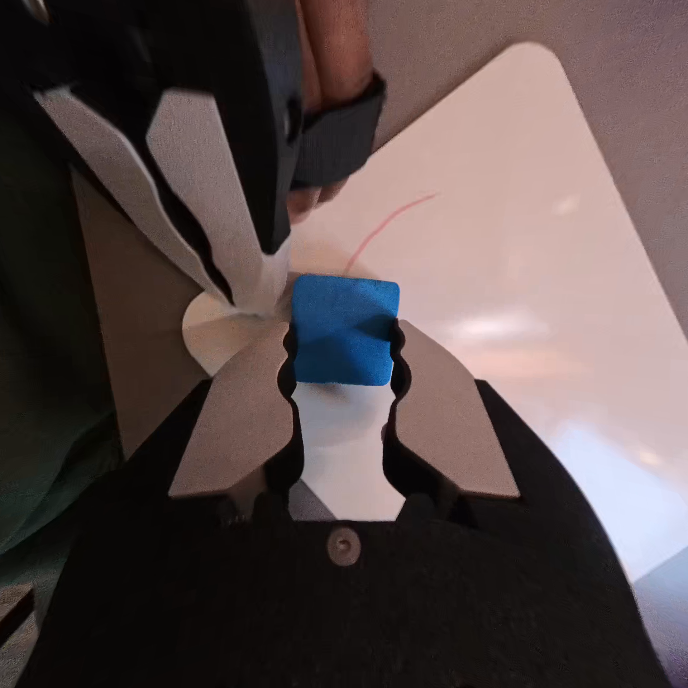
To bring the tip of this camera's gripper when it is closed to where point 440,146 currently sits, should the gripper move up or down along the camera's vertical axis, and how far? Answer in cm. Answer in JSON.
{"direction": "up", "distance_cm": 8.9}

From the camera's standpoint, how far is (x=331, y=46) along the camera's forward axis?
2.80 inches

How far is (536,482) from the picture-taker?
6.3 centimetres

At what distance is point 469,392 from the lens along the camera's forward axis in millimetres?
87

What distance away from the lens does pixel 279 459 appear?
0.069 metres

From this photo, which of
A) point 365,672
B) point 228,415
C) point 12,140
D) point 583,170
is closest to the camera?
point 365,672

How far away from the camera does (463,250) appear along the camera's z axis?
0.503ft

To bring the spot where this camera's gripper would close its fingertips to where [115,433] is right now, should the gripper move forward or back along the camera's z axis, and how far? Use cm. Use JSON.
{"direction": "forward", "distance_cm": 3.5}

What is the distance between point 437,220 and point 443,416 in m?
0.111

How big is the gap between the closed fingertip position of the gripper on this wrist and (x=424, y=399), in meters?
0.069

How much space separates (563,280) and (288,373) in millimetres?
160

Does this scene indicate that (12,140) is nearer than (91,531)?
No

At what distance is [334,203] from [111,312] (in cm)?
12.6

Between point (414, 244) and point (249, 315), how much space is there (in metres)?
0.094

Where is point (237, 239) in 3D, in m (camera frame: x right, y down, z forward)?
(-0.033, -0.033, 0.090)

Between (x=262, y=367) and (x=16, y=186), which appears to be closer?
(x=262, y=367)

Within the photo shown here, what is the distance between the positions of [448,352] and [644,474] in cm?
19.7

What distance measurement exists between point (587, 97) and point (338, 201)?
13.5 centimetres

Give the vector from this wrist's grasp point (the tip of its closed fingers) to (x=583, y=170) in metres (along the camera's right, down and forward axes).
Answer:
(0.125, -0.082, 0.006)

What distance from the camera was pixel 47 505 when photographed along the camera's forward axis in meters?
0.178

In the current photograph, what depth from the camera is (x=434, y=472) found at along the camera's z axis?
2.56 inches

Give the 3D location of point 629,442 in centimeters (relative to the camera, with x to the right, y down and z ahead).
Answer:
(18.1, 6.3, 18.3)

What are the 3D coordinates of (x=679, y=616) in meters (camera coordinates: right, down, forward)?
(0.248, 0.202, 0.214)

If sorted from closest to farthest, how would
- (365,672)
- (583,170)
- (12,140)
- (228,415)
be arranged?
(365,672) < (228,415) < (12,140) < (583,170)

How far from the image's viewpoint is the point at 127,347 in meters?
0.151

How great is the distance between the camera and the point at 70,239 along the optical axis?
14.3 centimetres

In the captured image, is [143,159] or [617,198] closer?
[143,159]
